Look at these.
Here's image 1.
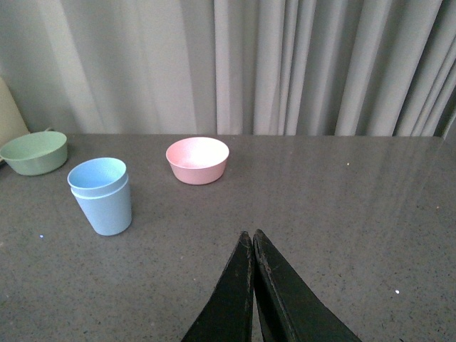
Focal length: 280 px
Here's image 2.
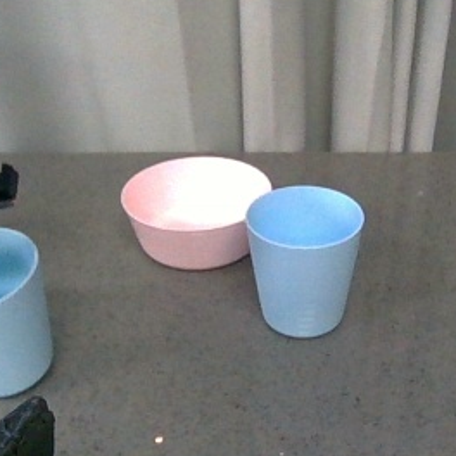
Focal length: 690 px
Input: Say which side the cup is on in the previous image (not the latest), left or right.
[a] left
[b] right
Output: [a]
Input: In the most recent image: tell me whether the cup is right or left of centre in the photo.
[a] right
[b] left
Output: [a]
